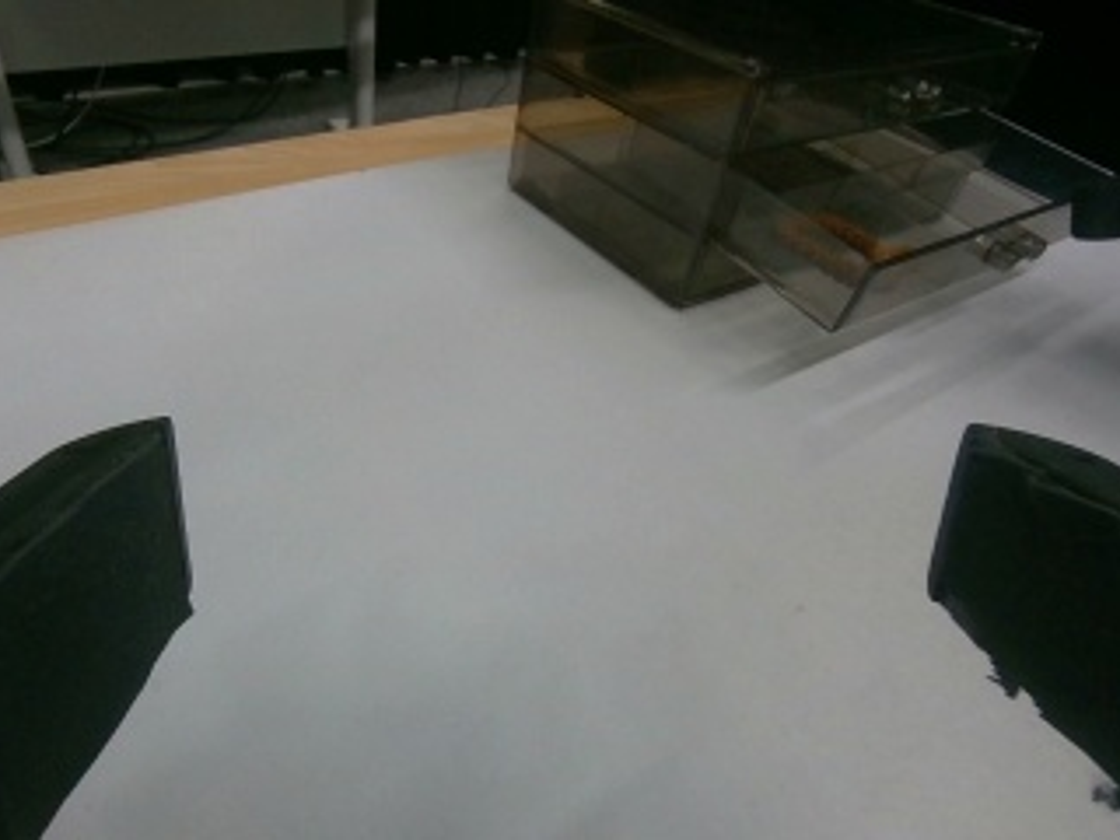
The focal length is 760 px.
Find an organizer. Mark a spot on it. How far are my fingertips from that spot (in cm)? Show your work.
Where the fingertips would meet: at (551, 471), depth ≈ 11.4 cm
Organizer: at (768, 141), depth ≈ 30.5 cm
Forward = object depth − fingertip depth = 30.5 − 11.4 = 19.1 cm
Right of the fingertips ≈ 10.4 cm
Down from the fingertips ≈ -12.0 cm
Total distance = √(forward² + right² + down²) = √(19.1² + 10.4² + (-12.0)²) = 24.8 cm
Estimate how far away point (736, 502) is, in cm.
25.7
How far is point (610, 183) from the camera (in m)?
0.351
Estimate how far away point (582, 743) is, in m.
0.188
